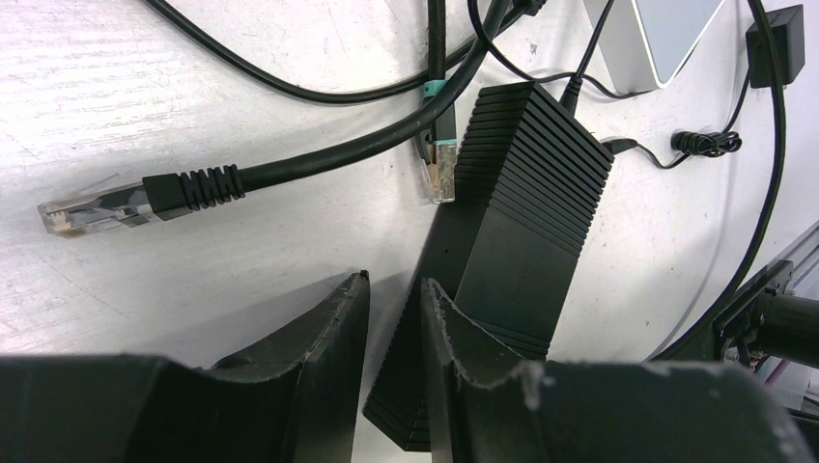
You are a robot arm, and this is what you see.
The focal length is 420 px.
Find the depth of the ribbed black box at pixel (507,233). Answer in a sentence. The estimated depth of the ribbed black box at pixel (507,233) from the camera is 15.7 cm.
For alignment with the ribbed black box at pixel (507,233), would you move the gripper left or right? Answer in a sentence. From the hand's current position, the ribbed black box at pixel (507,233) is to the right.
